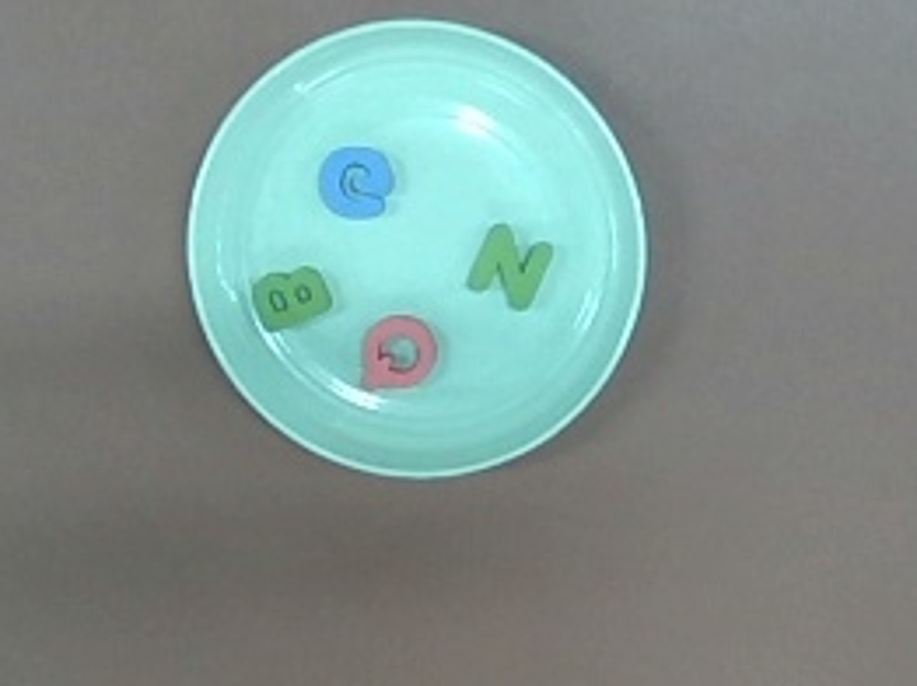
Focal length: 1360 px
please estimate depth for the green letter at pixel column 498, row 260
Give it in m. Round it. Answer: about 0.61 meters
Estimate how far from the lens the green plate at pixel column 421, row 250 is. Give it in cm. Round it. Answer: about 61 centimeters
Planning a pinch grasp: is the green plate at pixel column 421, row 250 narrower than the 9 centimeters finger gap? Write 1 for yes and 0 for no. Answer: 0
